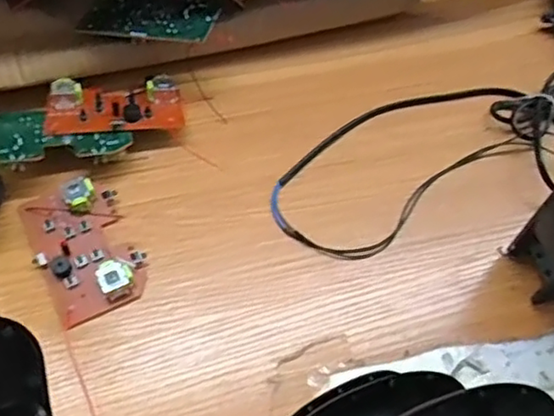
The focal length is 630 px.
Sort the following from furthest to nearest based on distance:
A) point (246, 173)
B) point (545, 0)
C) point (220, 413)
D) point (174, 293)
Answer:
1. point (545, 0)
2. point (246, 173)
3. point (174, 293)
4. point (220, 413)

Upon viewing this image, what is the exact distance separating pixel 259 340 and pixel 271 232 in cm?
7.3

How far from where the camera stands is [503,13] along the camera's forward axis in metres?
0.543

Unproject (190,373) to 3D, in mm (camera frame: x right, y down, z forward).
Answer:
(-50, 96, 365)

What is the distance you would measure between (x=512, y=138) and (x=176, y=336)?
0.889 ft

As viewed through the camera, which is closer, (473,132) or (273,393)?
(273,393)

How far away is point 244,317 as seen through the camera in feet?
1.255

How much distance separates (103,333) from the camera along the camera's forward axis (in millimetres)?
372

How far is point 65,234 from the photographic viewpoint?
1.293 feet

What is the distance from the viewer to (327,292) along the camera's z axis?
1.293 ft

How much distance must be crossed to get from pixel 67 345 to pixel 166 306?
2.37 inches

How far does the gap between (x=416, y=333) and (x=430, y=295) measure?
0.091 ft

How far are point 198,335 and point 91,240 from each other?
91 millimetres

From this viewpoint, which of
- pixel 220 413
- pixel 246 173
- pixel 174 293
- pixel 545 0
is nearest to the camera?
pixel 220 413

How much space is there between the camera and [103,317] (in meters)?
0.376

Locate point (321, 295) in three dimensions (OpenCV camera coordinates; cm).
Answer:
(2.8, 5.4, 39.3)

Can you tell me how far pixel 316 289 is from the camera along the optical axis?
15.53 inches

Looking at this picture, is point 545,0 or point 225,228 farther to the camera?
point 545,0

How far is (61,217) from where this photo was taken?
0.404 m

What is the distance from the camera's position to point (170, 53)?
435 millimetres

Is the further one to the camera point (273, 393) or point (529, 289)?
point (529, 289)

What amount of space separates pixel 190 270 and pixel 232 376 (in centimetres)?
7.2

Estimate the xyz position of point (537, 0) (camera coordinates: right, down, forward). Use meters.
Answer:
(0.219, -0.174, 0.531)
